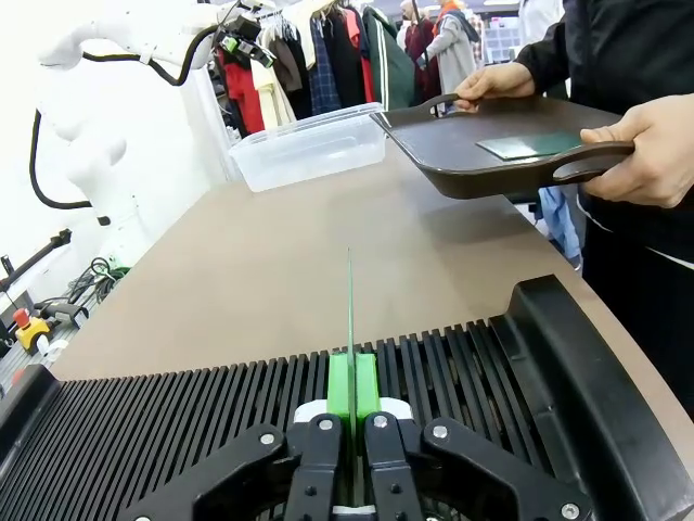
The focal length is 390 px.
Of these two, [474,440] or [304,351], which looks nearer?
[474,440]

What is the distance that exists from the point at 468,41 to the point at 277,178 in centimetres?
279.0

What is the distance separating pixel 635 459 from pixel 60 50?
1.18m

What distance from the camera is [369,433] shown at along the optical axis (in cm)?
10.0

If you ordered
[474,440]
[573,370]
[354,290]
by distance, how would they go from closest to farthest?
[474,440], [573,370], [354,290]

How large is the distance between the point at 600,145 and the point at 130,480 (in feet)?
1.28

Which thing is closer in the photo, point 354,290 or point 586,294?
point 586,294

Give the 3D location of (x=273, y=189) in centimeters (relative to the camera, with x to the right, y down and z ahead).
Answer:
(-15.9, -17.0, 80.0)

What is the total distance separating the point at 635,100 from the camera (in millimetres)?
313

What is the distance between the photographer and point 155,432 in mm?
230

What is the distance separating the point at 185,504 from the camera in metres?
0.07

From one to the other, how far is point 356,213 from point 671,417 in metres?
0.46

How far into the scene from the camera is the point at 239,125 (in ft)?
6.98

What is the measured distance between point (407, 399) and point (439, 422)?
0.12m

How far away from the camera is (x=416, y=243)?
428 millimetres

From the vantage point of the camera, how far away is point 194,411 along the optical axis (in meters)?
0.25

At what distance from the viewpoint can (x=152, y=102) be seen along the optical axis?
170.1 centimetres

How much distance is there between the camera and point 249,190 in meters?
0.84

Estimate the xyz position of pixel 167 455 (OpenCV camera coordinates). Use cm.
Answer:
(-11.6, 11.8, 21.2)

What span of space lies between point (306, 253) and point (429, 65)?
311.0cm

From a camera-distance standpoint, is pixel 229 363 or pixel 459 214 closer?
pixel 229 363

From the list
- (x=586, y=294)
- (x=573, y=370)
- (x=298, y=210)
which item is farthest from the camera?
(x=298, y=210)

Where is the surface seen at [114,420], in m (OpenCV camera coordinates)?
(-0.179, 0.114, 0.246)
